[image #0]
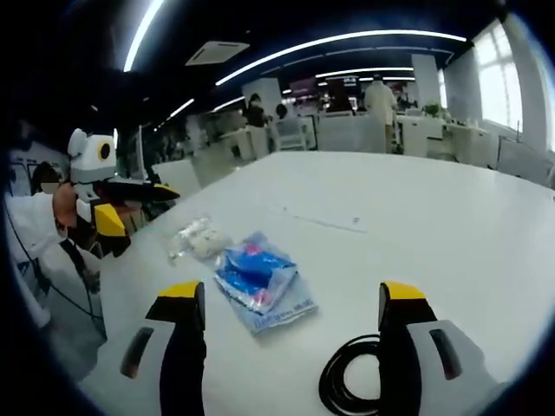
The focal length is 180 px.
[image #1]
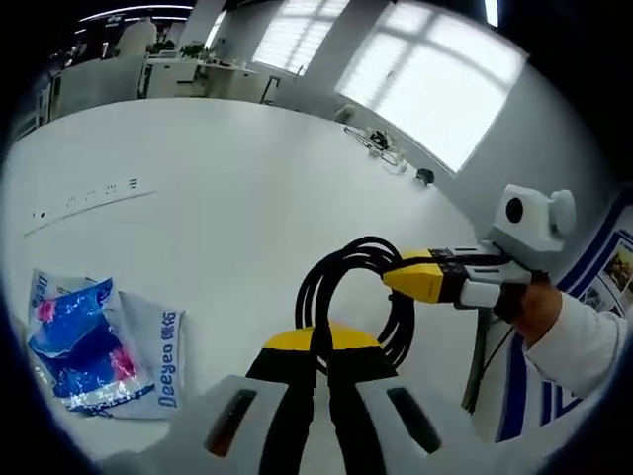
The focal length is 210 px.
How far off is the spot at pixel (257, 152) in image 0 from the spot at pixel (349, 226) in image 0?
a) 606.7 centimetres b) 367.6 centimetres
b
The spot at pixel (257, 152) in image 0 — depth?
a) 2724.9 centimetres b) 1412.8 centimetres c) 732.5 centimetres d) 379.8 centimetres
d
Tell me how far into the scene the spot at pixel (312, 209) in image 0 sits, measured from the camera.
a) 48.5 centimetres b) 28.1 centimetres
a
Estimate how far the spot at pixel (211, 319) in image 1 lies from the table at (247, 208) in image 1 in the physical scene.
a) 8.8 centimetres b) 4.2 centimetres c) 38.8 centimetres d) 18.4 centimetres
d
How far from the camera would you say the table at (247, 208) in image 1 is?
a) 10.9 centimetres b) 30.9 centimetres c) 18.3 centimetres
b
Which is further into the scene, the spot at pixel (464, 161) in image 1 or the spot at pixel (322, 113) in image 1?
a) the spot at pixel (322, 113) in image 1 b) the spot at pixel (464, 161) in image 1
a
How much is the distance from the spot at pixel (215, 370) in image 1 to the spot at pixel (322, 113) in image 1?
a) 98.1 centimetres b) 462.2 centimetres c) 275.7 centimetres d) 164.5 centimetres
c
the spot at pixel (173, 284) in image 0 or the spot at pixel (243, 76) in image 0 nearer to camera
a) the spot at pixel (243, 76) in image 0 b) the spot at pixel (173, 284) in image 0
b
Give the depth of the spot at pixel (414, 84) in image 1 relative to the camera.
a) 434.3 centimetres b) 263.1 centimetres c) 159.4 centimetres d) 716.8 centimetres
c
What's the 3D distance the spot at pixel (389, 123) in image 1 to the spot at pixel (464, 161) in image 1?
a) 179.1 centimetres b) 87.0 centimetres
b
